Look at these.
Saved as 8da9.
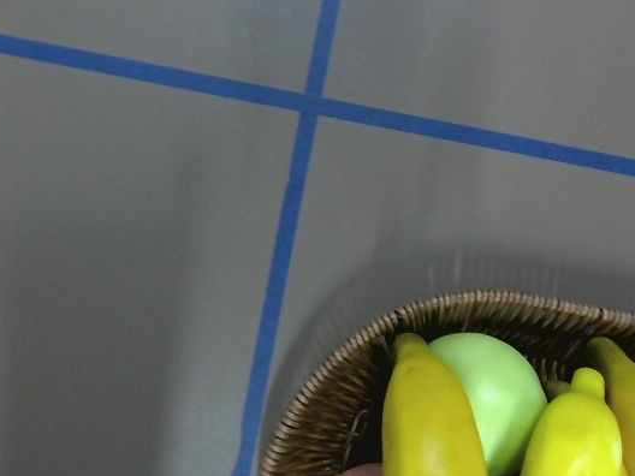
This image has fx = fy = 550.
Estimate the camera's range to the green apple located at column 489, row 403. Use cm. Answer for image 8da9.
about 22.1 cm
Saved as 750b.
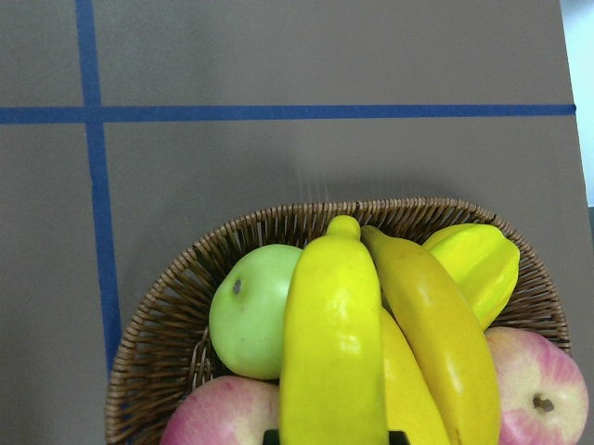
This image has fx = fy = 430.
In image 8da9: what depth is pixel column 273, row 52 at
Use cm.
about 29.8 cm
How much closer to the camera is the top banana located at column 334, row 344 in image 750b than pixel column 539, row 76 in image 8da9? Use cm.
18.0 cm
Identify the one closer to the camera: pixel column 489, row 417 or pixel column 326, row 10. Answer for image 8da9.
pixel column 489, row 417
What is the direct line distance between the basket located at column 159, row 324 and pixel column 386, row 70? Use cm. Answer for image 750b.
about 24.2 cm
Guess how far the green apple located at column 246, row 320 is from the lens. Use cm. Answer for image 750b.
about 21.9 cm
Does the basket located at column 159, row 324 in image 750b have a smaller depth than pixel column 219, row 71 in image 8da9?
yep
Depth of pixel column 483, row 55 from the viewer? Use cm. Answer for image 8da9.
about 31.1 cm
